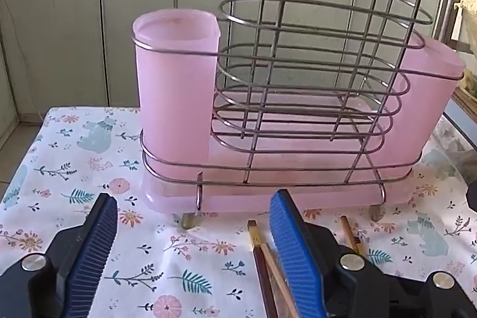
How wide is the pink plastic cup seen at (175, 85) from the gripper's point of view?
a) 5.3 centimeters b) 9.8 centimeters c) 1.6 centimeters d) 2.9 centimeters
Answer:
a
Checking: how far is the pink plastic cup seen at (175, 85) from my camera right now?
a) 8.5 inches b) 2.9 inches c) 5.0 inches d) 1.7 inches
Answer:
a
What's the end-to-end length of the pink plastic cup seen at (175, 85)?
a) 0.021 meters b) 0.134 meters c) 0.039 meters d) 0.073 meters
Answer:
b
